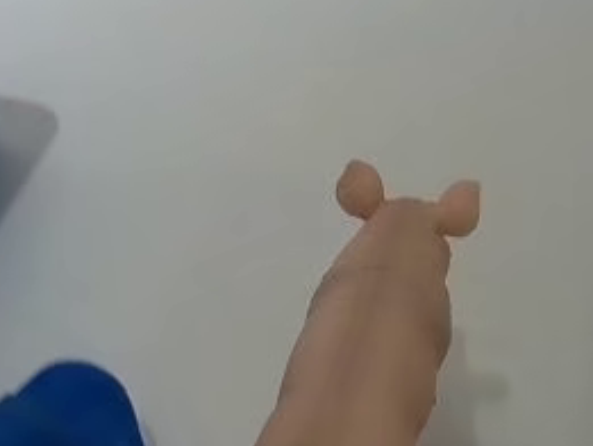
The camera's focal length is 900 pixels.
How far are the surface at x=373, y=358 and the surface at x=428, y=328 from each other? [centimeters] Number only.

1.5

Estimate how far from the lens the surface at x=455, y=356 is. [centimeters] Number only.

24.5

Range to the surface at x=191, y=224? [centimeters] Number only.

28.3

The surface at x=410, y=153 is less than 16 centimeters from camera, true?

Nope.

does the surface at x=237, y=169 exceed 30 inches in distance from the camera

Nope.

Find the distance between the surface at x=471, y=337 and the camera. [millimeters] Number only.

250

